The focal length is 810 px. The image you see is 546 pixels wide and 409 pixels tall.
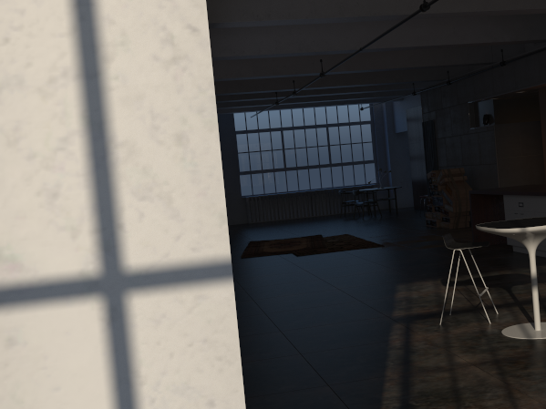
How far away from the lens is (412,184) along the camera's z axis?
2511 cm

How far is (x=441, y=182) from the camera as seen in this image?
17.4 m

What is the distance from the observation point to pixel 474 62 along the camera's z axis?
1662 cm

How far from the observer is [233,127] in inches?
1030

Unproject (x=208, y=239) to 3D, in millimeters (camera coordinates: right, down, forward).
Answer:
(-112, 61, 1435)

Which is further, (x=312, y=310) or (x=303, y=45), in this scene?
(x=303, y=45)

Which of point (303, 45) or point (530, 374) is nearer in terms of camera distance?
point (530, 374)

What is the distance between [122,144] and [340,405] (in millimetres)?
4198

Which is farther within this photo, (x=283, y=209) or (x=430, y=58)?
(x=283, y=209)

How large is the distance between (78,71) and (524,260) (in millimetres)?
10621

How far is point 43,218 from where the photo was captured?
1.39 metres

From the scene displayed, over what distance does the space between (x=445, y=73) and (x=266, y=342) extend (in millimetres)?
13466

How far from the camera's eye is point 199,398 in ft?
4.72

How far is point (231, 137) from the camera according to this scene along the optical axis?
85.8 ft

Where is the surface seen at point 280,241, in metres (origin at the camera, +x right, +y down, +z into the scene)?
(0.17, 0.82, 17.86)

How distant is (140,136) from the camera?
1414 mm

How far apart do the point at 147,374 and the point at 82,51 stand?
22.1 inches

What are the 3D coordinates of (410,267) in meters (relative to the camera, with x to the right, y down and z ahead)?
(2.02, 0.92, 11.71)

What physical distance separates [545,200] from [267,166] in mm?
16025

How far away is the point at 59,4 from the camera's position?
1390mm

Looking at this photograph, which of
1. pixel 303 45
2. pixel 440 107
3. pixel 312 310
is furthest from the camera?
pixel 440 107

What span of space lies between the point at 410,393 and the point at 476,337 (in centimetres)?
163

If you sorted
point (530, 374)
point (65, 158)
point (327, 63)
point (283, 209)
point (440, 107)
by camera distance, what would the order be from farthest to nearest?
point (283, 209)
point (440, 107)
point (327, 63)
point (530, 374)
point (65, 158)
